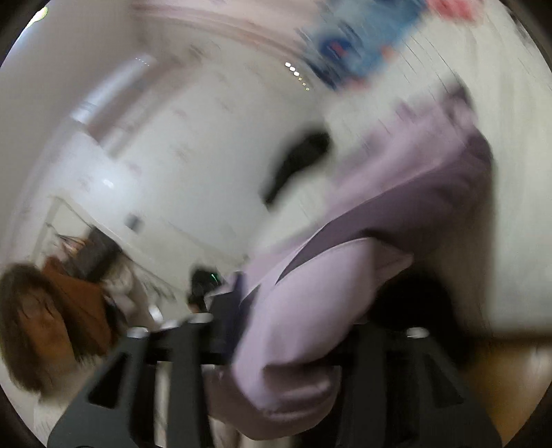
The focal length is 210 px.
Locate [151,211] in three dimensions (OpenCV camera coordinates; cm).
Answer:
(-78.0, -10.2, 116.7)

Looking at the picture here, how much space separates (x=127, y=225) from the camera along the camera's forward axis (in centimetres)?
111.3

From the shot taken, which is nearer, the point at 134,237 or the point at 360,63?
the point at 360,63

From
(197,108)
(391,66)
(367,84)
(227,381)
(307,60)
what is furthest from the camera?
(197,108)

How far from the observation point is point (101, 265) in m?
0.95

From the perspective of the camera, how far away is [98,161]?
1.09m

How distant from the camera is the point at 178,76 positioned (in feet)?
4.32

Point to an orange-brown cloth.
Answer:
(75, 303)

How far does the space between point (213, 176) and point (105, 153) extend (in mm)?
897

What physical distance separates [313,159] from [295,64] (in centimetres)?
88.4

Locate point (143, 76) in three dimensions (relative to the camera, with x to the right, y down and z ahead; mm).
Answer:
(-1085, -1242, 1138)

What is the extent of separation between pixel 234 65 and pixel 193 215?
1.33 meters

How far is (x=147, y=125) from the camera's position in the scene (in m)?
1.22

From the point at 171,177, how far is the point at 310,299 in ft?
4.55

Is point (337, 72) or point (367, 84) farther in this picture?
point (337, 72)

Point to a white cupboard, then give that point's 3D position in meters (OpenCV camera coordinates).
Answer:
[193,165], at (-0.538, -0.405, 1.269)

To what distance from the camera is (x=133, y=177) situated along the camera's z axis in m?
1.16

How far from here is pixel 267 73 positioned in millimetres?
1365

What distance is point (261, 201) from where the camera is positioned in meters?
1.33
